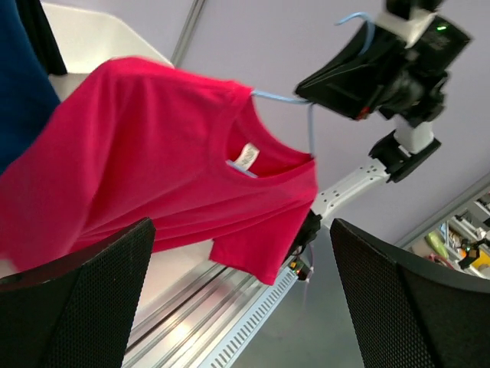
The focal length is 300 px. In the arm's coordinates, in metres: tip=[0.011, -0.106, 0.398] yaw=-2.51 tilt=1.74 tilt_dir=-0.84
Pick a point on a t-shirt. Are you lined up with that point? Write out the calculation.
T-shirt: at (140, 143)
Spot straight below the gripper: below the picture
Error right in the picture ≈ -0.070 m
Error up in the picture ≈ 0.145 m
Picture right, in the arm's axes = (cos(yaw), sin(yaw)) = (cos(-2.51), sin(-2.51)) = (-0.807, -0.590)
Picture up, in the arm's axes = (-sin(yaw), cos(yaw)) = (0.590, -0.807)
Move = error right · picture right + error up · picture up = -0.070 · (-0.807, -0.590) + 0.145 · (0.590, -0.807) = (0.142, -0.076) m
Target = tip + move = (0.011, -0.106) + (0.142, -0.076) = (0.153, -0.182) m
Distance to move = √(0.142² + (-0.076)²) = 0.161 m
Lined up (within 0.02 m)? 0.161 ≥ 0.02, so no
